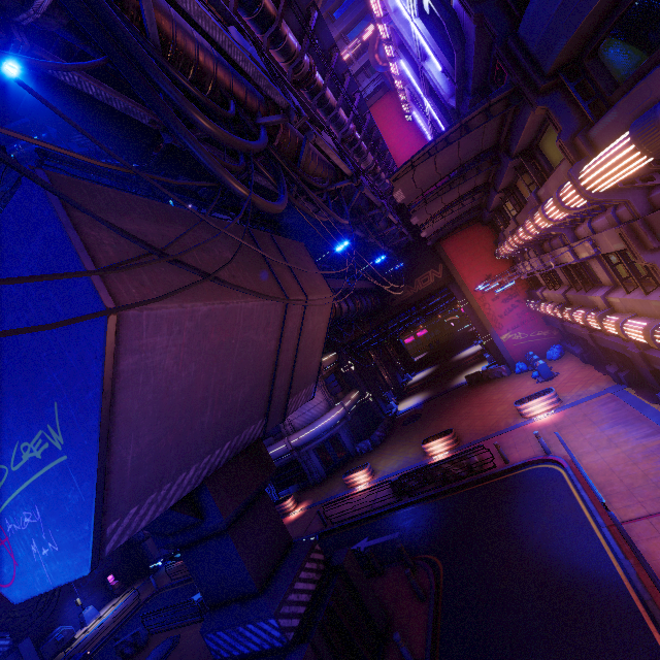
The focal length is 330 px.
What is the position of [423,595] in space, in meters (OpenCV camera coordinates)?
(3.11, 8.86, 11.01)

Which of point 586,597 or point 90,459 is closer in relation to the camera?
point 90,459

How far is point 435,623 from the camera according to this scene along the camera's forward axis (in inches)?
403

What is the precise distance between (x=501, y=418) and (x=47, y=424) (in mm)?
21949

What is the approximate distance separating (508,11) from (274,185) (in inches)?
302

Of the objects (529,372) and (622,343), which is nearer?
(622,343)

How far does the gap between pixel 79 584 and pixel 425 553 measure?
103ft

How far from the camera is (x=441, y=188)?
1496cm

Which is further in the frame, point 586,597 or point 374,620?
point 374,620

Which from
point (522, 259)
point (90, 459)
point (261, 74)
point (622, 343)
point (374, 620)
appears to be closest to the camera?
point (90, 459)

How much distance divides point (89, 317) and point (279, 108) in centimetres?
831

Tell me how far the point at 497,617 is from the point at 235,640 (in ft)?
24.2

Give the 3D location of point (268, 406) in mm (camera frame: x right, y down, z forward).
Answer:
(-2070, 2592, 11133)

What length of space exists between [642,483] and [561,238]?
939 centimetres

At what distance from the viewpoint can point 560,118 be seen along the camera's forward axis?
829cm

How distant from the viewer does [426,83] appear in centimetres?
1636

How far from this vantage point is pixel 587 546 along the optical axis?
9.92 m

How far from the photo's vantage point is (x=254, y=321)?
8969mm

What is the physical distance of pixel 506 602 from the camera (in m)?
9.64

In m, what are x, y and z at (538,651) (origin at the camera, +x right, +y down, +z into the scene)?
(5.11, 7.86, 8.07)

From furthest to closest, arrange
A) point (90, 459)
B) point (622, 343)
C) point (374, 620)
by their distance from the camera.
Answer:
point (622, 343), point (374, 620), point (90, 459)

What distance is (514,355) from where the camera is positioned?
27234 millimetres

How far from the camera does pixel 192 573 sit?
9656 mm
